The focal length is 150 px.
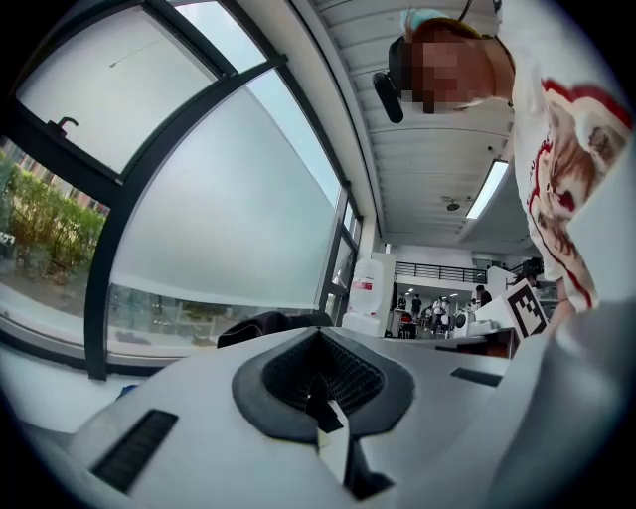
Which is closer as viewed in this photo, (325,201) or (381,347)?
(381,347)

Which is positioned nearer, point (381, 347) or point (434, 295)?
point (381, 347)

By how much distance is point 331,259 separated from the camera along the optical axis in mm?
1754

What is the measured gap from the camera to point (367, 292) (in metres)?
1.141

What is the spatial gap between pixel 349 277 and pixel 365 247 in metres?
0.626

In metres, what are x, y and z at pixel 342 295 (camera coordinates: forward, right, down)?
(2.288, 0.398, 0.675)

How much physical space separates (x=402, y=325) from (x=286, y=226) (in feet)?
10.975

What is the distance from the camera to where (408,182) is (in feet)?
6.863

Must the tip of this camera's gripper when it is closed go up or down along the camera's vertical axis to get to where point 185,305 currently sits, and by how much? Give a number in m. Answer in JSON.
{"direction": "down", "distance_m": 0.200}

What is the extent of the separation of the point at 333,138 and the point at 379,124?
0.604m

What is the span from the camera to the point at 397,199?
2.559m

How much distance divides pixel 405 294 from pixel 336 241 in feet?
22.532

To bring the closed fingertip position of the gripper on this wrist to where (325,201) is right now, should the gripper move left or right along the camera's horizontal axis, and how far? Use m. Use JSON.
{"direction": "right", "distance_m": 0.088}

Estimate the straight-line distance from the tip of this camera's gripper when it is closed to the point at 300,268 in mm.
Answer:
1253

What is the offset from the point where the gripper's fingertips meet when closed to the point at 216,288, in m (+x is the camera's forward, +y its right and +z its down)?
(0.589, -0.541, 0.137)

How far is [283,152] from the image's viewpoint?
1.023 meters

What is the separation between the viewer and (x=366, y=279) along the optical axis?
3.844 ft

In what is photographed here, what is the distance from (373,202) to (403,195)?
0.623 metres

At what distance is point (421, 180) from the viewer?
195.1 cm

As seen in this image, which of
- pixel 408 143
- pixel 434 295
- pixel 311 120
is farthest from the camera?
pixel 434 295

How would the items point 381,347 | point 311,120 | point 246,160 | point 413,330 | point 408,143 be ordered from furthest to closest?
point 413,330
point 408,143
point 311,120
point 246,160
point 381,347

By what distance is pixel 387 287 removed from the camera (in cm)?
215.4

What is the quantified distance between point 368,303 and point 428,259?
24.948ft

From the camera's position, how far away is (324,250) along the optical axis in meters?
1.725

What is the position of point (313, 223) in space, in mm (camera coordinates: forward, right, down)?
(1471, -34, -294)

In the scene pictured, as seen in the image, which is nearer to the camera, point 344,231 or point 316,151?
point 316,151

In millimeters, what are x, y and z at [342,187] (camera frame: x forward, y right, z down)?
(2092, 373, -964)
